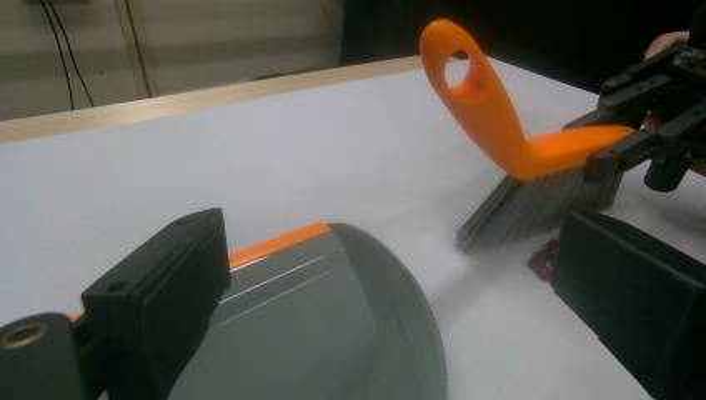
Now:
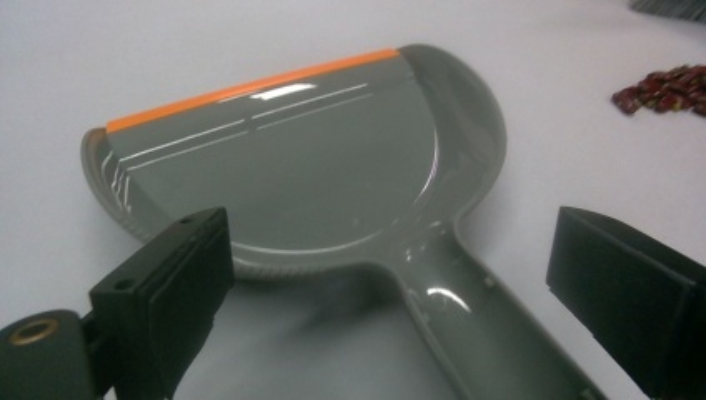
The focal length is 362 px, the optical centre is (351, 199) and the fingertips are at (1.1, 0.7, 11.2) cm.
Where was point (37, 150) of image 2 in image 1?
out of view
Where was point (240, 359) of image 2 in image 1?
out of view
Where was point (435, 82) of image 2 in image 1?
[365, 260]
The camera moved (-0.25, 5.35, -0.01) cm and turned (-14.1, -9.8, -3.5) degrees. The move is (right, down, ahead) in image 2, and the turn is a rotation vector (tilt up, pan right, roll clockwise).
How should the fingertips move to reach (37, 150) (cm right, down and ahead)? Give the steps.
In image 1: out of view, so can't triangulate
Depth ≈ 17.8 cm
Right of the camera ≈ -15.6 cm
Down from the camera ≈ -2.4 cm
From the fingertips = (right, down, depth) − fingertips = (-15.6, -2.4, 17.8) − (1.1, 0.7, 11.2) = (-16.7, -3.1, 6.6) cm
Between the fingers? no
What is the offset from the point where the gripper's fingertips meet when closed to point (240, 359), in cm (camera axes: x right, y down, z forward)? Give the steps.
In image 1: out of view, so can't triangulate
Depth ≈ 12.2 cm
Right of the camera = (x − centre x) × depth ÷ focal length = (240 − 351) × 12.2 ÷ 362 = -3.7 cm
Down from the camera = (y − centre y) × depth ÷ focal length = (359 − 199) × 12.2 ÷ 362 = 5.4 cm
From the fingertips = (right, down, depth) − fingertips = (-3.7, 5.4, 12.2) − (1.1, 0.7, 11.2) = (-4.8, 4.7, 1.0) cm
Between the fingers? no
